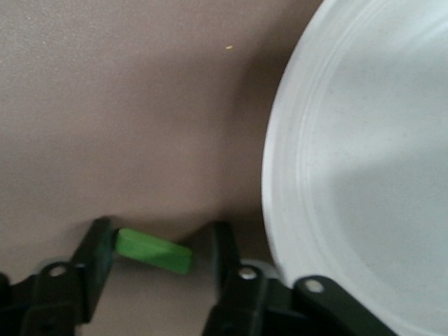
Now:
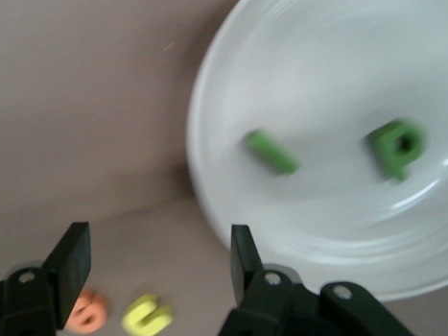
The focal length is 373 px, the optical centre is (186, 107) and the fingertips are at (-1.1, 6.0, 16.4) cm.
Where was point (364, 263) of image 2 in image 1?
out of view
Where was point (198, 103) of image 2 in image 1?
[273, 136]
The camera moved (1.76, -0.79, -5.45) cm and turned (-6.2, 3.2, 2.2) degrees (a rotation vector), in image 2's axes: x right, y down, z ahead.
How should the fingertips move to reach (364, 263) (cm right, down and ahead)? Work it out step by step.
In image 1: out of view, so can't triangulate
Estimated depth ≈ 21.4 cm
Right of the camera ≈ 10.3 cm
Down from the camera ≈ 9.1 cm
Offset = (right, down, depth) - fingertips = (10.3, 9.1, 21.4) - (-1.1, 6.0, 16.4) = (11.4, 3.1, 5.0) cm
Between the fingers? no
